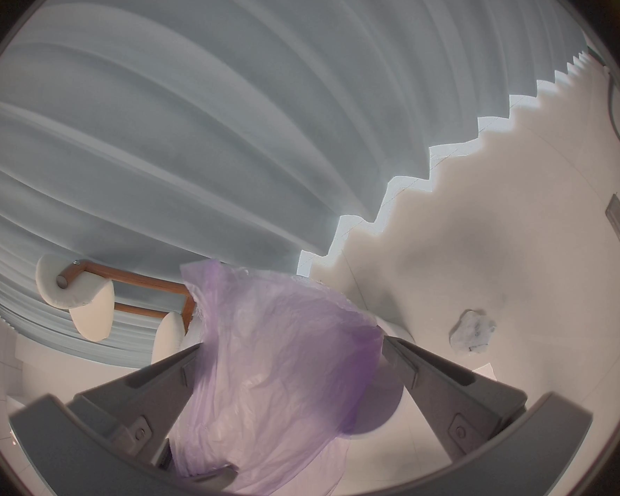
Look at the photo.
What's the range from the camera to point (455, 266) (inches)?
14.8 in.
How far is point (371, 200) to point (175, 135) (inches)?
19.5 in.
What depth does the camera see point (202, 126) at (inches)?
11.1 in.
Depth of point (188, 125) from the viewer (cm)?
26.6 cm.
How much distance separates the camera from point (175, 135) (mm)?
263 mm.
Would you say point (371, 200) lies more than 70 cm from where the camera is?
No.
